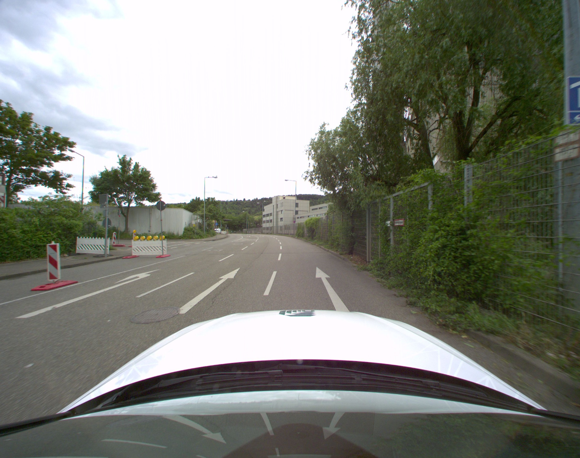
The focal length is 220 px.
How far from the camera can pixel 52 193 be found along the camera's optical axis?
13.4 meters

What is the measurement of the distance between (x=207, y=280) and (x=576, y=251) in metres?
7.21

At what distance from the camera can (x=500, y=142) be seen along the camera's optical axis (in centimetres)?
339

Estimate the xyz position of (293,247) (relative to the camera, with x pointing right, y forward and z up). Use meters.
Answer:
(-0.09, 18.70, -1.66)

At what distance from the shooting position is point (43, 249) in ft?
38.0

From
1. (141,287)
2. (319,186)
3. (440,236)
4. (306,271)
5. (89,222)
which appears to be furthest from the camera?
(89,222)

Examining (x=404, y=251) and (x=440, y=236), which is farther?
(x=404, y=251)

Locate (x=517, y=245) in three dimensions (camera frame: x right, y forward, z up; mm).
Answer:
(3237, 3147, -259)

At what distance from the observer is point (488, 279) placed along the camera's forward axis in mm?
3643

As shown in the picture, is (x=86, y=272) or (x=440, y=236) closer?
(x=440, y=236)

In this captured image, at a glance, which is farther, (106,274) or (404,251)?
(106,274)

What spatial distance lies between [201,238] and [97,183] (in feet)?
48.0

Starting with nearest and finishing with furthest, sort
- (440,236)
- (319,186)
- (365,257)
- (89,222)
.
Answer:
(440,236)
(365,257)
(319,186)
(89,222)

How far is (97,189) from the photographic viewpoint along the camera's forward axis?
2734 centimetres

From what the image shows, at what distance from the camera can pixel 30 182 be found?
1436cm

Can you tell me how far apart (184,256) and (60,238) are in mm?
7080

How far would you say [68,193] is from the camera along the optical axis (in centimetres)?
1455

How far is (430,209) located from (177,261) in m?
11.2

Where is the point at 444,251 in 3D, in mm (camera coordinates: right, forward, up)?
(2808, 4050, -428)

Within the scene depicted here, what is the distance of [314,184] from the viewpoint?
1155cm

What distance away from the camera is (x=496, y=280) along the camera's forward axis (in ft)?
11.5

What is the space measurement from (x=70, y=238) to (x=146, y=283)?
37.7 feet

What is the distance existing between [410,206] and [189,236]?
3384 centimetres
